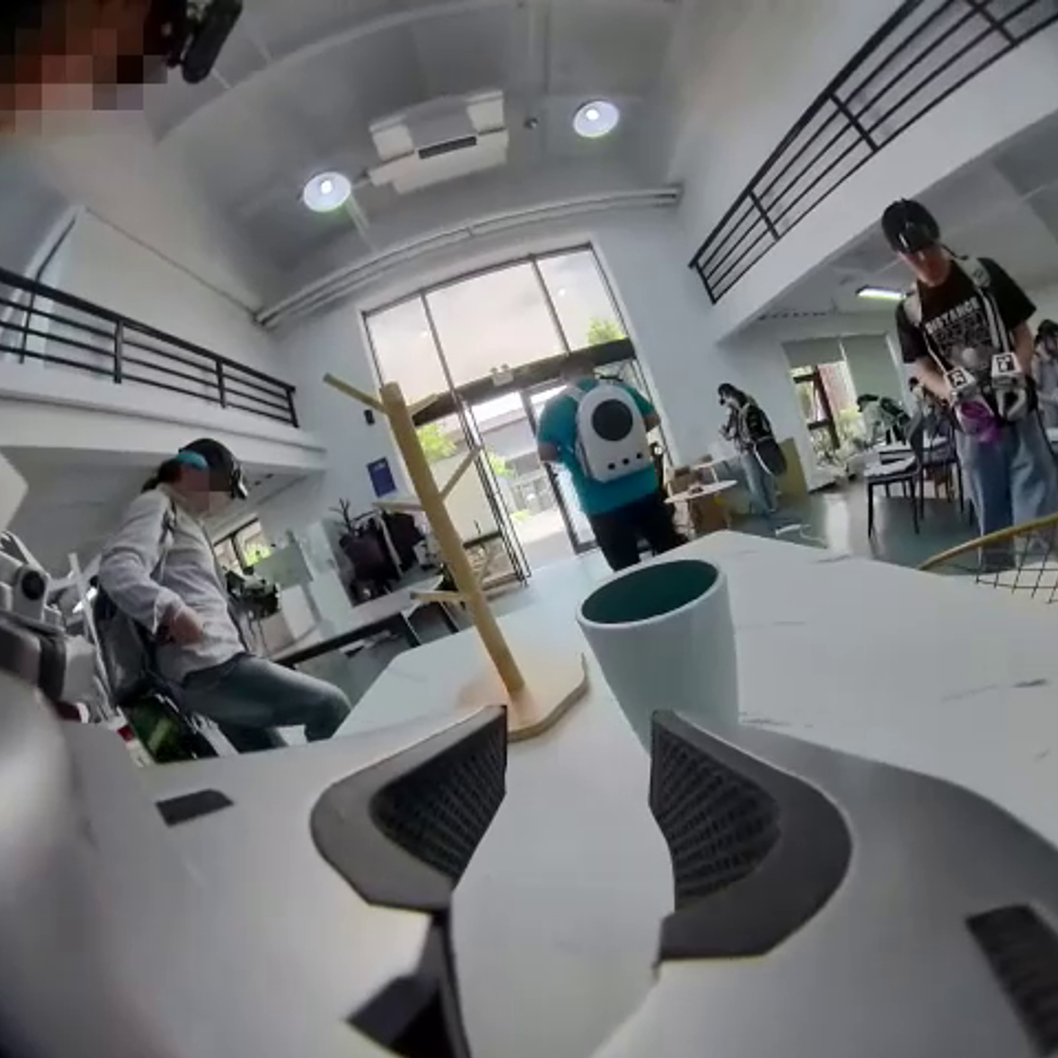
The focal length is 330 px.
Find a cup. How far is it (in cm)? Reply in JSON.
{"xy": [662, 646], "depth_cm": 14.2}
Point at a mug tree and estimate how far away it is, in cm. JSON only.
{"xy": [455, 552], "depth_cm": 31.1}
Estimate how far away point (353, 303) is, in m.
3.318
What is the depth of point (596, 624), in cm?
15.2
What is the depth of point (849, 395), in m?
4.104
